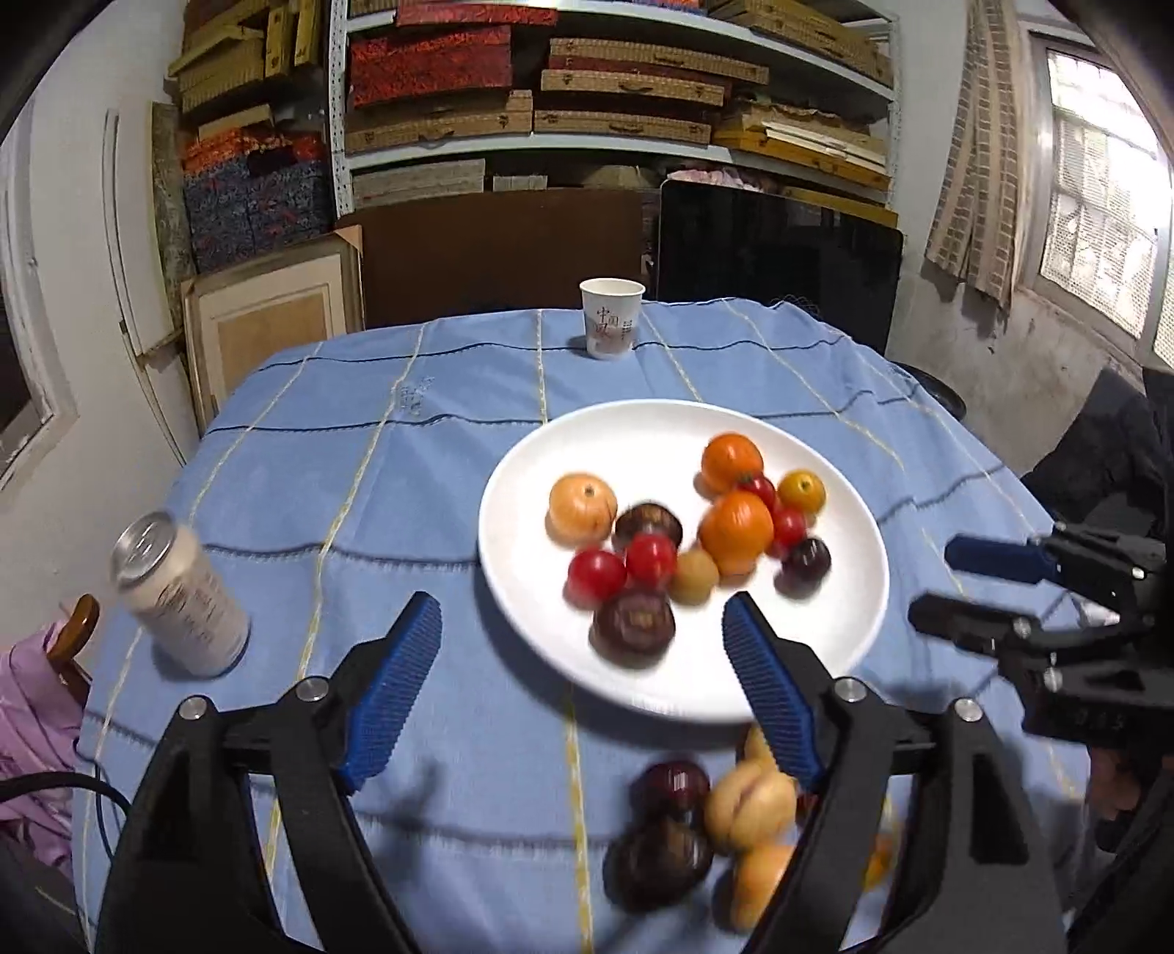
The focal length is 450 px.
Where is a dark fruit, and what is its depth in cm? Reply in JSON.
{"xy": [646, 518], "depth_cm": 26.4}
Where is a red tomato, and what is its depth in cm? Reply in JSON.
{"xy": [650, 558], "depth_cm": 22.7}
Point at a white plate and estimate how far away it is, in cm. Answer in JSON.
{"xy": [646, 448], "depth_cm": 34.4}
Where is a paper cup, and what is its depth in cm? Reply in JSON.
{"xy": [609, 299], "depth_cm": 45.1}
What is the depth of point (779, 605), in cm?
24.2
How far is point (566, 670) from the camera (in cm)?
18.2
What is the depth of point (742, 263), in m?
1.193
